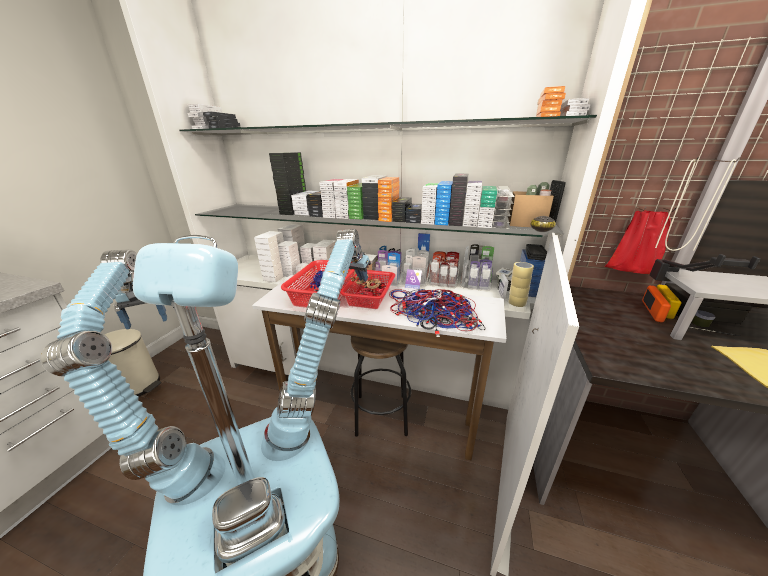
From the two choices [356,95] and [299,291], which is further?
[356,95]

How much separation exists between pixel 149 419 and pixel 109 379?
154 mm

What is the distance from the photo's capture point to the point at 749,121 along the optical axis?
1038mm

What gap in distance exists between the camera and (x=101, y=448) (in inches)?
57.39

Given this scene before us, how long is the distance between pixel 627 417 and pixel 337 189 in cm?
200.7

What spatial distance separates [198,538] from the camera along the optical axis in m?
0.793

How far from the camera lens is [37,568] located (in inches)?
42.08

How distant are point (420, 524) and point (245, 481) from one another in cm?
73.8

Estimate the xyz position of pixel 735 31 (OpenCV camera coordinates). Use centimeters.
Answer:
(119.5, -87.2, 98.9)

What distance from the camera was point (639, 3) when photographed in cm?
82.4

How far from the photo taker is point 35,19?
1.424m

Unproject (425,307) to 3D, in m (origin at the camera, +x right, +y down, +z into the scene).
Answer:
(0.176, 0.083, 1.236)

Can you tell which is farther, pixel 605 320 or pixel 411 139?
pixel 411 139

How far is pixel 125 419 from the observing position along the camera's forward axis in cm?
76.3

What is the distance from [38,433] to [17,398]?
0.181 metres

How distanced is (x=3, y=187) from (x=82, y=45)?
2.926 feet

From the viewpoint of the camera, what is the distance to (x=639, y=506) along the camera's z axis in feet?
4.038

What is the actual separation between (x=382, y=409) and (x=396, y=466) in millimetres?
344

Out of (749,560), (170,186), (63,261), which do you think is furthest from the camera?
(170,186)

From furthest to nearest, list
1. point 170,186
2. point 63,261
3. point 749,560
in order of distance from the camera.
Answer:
point 170,186 > point 63,261 > point 749,560

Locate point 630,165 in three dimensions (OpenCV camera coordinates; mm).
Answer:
(1033, -513, 1219)

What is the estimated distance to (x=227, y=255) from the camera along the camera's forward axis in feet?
2.143
